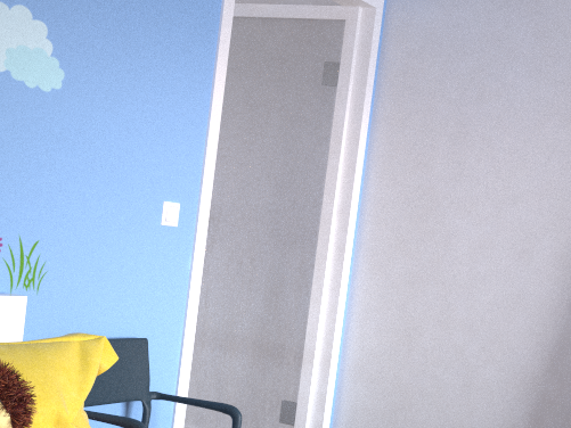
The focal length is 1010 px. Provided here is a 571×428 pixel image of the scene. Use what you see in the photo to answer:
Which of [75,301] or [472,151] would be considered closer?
[75,301]

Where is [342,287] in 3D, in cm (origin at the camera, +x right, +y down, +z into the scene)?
(25, 32, 439)

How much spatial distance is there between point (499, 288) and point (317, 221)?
88 cm

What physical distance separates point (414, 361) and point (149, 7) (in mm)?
1839

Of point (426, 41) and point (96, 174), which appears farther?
point (426, 41)

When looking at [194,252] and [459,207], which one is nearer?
[194,252]

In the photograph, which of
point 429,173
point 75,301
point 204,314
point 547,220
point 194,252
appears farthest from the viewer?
point 204,314

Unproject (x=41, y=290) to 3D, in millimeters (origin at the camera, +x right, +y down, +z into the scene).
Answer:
(-714, 231, 3072)

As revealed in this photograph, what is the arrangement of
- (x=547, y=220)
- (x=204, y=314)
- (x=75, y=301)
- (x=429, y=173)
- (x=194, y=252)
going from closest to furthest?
1. (x=75, y=301)
2. (x=194, y=252)
3. (x=547, y=220)
4. (x=429, y=173)
5. (x=204, y=314)

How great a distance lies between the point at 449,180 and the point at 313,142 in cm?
64

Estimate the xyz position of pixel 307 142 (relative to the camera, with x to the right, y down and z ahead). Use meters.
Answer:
(0.10, -0.31, 4.51)

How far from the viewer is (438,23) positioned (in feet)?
14.2

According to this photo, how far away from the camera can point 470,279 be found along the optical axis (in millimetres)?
4124

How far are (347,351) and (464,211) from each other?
2.71 feet

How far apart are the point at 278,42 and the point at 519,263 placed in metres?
1.50

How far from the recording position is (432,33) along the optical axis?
433 centimetres

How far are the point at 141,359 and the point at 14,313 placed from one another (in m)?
0.57

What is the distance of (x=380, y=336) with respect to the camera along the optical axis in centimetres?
435

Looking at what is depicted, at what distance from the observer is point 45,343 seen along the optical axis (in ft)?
7.72

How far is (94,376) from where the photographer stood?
2367mm

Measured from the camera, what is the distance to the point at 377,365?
4342 mm

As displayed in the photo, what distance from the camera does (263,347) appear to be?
455 centimetres

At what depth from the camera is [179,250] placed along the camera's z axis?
3.54m
